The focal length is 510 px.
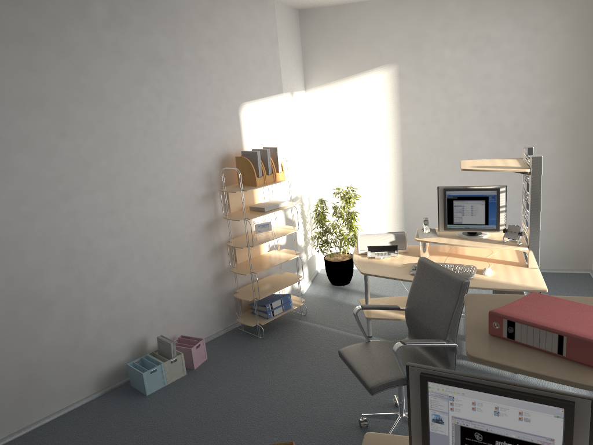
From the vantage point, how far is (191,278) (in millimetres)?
4560

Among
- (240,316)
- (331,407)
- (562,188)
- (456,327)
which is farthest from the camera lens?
(562,188)

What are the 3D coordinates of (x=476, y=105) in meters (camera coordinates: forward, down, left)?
(5.36, -1.22, -1.88)

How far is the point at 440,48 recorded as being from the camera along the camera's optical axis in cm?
531

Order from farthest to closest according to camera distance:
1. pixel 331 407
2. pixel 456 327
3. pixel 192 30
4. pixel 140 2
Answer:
pixel 192 30
pixel 140 2
pixel 331 407
pixel 456 327

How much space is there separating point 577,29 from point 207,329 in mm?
4525

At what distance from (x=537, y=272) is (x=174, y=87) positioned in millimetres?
3161

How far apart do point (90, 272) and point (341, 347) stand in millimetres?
2129

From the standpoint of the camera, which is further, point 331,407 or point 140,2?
point 140,2

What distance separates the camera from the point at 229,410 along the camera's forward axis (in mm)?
3677

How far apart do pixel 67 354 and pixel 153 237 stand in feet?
3.56

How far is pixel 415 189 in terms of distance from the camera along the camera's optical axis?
578 cm

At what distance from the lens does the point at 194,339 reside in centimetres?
442

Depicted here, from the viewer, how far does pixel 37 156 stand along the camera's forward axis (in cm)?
351

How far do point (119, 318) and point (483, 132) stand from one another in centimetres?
401

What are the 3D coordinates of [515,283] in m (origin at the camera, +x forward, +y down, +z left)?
(3.58, 0.42, -1.53)

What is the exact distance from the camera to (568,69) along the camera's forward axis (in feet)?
16.5

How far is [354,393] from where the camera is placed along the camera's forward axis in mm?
3737

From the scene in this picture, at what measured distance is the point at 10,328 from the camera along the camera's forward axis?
3.51 meters

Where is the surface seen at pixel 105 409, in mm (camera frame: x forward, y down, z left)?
(3829, 1393, 1423)

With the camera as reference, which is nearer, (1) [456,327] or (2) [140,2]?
(1) [456,327]

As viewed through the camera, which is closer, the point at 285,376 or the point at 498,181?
the point at 285,376

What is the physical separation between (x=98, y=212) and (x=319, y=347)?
6.97 feet
